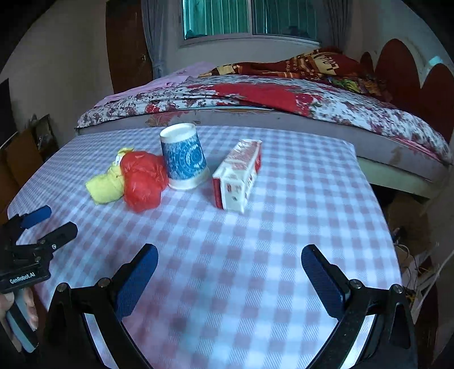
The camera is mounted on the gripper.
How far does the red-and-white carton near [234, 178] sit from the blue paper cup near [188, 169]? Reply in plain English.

Taking depth into account, the blue paper cup near [188, 169] and the red-and-white carton near [234, 178] are 3.4 inches apart.

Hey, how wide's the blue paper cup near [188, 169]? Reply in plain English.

The blue paper cup near [188, 169] has a width of 2.2 inches.

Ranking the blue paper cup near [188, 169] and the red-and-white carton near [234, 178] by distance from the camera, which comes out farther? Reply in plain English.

Between the blue paper cup near [188, 169] and the red-and-white carton near [234, 178], the greater distance from the camera belongs to the blue paper cup.

